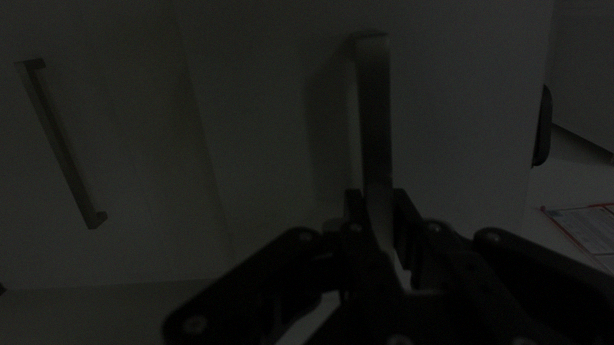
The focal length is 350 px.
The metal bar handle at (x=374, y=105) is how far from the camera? 14.1 centimetres.
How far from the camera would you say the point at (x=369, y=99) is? I'd say 14.1 centimetres.
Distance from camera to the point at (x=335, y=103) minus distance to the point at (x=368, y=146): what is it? 3.6 centimetres farther.
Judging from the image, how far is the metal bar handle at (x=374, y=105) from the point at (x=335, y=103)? ~4.4 centimetres
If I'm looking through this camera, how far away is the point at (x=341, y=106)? Roughly 18.2 centimetres.
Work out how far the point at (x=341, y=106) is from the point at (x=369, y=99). Just about 4.2 centimetres.
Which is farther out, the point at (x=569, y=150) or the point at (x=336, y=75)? The point at (x=569, y=150) is deeper.
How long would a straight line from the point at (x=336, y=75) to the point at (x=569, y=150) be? ~99.1 centimetres
